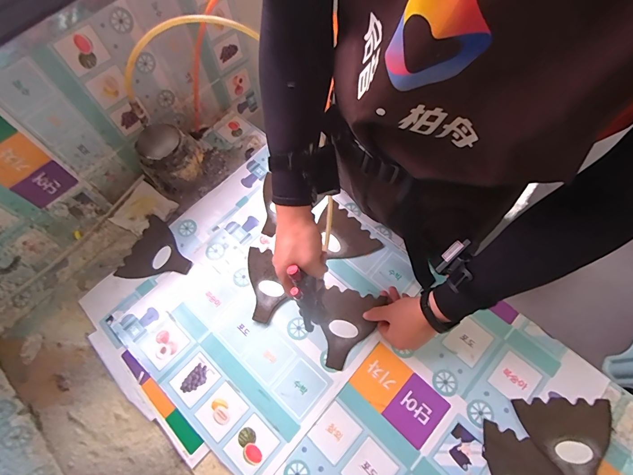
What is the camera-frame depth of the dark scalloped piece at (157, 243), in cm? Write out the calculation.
Opposite edges: (117, 267), (191, 267)
True span parallel to the image plane ≈ 14.5 cm
Span in the image = 191 - 117 = 74 px
Focal length ≈ 340 px
Distance from the camera = focal length * true span / span in the image = 340 * 14.5 / 74 = 66.6 cm
